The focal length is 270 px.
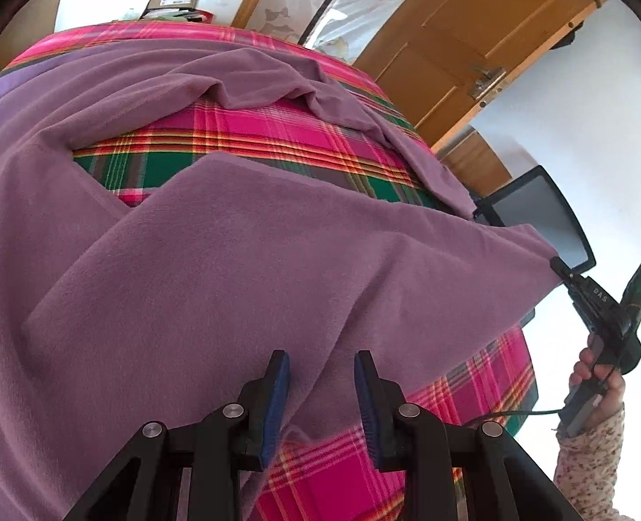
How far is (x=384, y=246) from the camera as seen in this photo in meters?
0.183

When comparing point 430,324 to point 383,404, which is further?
point 430,324

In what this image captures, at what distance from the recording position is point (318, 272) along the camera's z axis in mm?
149

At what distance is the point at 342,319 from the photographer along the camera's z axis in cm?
14.2

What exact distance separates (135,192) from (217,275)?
0.076 metres

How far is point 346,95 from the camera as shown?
28.8cm

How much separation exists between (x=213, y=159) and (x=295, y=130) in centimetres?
11.8

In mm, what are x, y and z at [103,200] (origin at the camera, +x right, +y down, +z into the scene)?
(-117, -36, 112)

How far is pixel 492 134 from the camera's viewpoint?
0.808m

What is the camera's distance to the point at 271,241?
0.145 metres

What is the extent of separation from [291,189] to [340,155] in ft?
0.353

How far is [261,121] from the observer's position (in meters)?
0.213

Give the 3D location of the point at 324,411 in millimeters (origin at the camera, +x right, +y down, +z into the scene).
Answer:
(2, 73, 119)

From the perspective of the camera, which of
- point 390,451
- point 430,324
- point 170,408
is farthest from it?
point 430,324

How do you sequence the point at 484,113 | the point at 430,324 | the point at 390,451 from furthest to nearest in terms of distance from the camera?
the point at 484,113 → the point at 430,324 → the point at 390,451

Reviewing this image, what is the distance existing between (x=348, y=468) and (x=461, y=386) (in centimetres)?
12.5

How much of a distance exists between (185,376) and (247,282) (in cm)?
5.3

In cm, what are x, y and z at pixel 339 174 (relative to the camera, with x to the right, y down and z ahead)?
(1.6, -7.4, 22.9)

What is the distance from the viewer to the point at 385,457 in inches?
2.29

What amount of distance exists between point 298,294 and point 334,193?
7.6 cm

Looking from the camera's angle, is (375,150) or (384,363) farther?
(375,150)

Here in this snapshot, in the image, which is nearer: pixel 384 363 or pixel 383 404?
pixel 383 404

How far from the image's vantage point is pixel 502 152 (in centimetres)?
79.7
